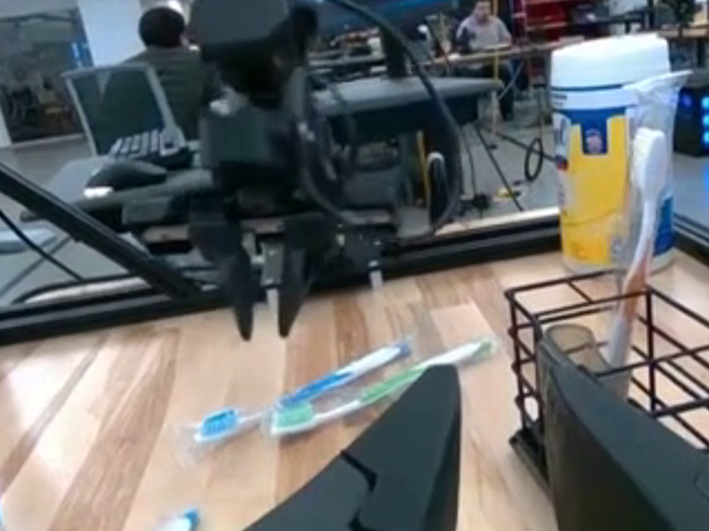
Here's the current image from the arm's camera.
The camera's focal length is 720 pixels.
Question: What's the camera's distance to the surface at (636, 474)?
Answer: 6.8 centimeters

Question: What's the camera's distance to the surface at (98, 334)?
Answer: 74.4 centimeters

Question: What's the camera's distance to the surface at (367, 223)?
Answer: 51.2 centimeters

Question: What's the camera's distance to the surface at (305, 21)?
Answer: 51.4 centimeters

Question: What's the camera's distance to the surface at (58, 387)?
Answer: 63.9 centimeters

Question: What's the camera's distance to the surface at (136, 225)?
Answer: 49.4 centimeters

